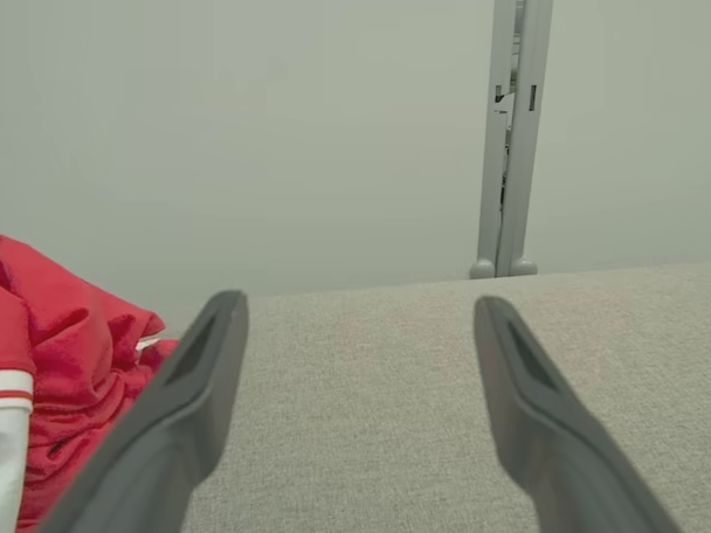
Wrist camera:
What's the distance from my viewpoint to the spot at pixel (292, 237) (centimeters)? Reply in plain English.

The spot at pixel (292, 237) is at a depth of 84.9 cm.

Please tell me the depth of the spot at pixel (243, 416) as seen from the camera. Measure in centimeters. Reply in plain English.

The spot at pixel (243, 416) has a depth from the camera of 34.4 cm.

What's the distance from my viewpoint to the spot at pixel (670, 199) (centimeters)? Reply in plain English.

The spot at pixel (670, 199) appears at a camera distance of 88.4 cm.

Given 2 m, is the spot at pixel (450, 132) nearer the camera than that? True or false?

True.

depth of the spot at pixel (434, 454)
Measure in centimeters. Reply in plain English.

From the viewpoint of this photo, the spot at pixel (434, 454) is 31.0 cm away.

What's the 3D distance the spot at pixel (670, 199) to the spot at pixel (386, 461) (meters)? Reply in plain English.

The distance of the spot at pixel (670, 199) from the spot at pixel (386, 461) is about 0.769 m.

